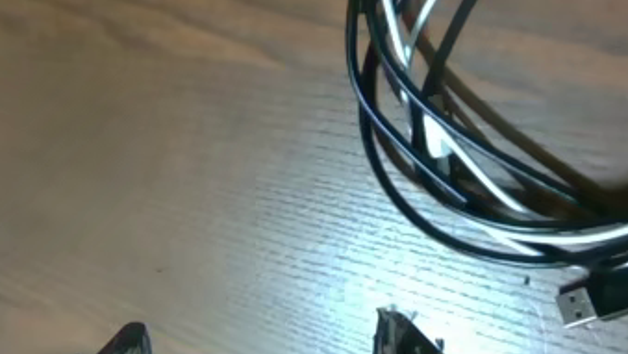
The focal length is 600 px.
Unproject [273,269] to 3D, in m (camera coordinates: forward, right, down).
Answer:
(0.296, -0.021, 0.045)

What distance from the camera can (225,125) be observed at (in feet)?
0.934

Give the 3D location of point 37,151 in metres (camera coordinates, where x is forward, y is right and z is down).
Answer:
(0.344, -0.166, -0.016)

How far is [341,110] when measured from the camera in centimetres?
25.9

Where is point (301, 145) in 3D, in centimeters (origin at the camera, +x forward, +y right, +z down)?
(27.1, -0.7, -1.4)

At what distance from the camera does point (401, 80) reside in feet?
0.758

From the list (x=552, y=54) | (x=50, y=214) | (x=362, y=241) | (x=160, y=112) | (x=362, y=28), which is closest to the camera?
(x=552, y=54)

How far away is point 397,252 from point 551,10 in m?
0.113

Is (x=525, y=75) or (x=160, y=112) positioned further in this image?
(x=160, y=112)

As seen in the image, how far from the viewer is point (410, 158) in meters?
0.242

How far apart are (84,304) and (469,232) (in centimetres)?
24.2

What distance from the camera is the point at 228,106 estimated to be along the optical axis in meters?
0.281

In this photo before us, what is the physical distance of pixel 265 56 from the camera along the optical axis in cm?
26.6

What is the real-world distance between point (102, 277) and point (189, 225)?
0.264 feet

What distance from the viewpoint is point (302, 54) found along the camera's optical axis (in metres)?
0.259

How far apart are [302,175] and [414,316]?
0.258 ft

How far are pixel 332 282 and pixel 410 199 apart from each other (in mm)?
57

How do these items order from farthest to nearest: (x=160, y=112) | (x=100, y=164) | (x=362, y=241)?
1. (x=100, y=164)
2. (x=160, y=112)
3. (x=362, y=241)

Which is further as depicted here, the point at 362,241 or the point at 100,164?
the point at 100,164

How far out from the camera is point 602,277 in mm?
230

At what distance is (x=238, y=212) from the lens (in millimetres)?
295

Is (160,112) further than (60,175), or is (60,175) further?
(60,175)

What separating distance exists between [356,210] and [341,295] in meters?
0.044
